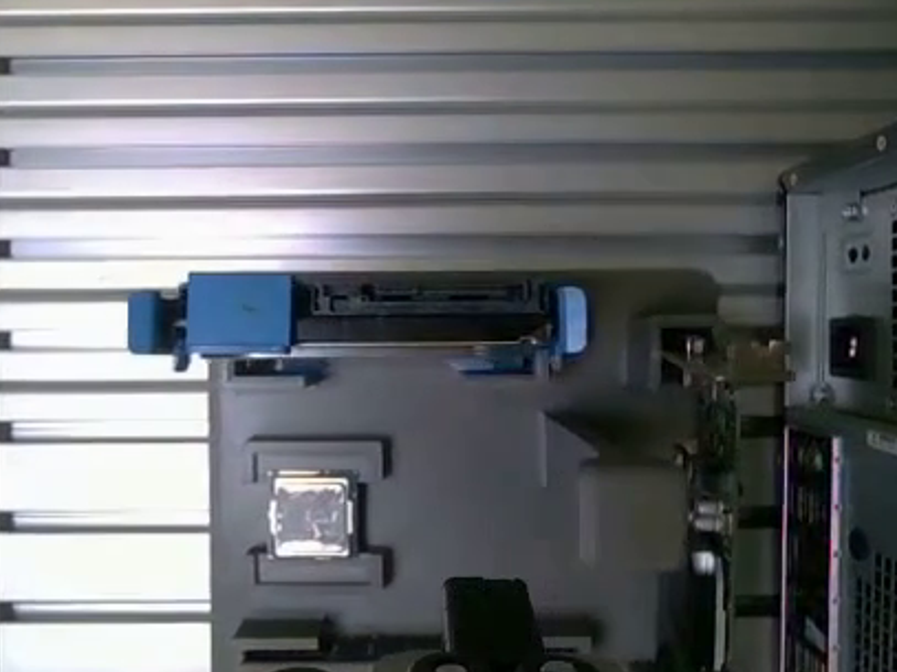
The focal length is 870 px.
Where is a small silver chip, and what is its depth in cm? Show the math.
Position in the image: (314, 505)
Endpoints: (269, 516), (353, 516)
Apparent size = 353 - 269 = 84 px
Real size ≈ 3.4 cm
Depth = focal length * real size / apparent size = 870 * 3.4 / 84 = 35.2 cm
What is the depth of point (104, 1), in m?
0.376
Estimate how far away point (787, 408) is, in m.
0.365
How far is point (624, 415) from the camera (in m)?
0.370
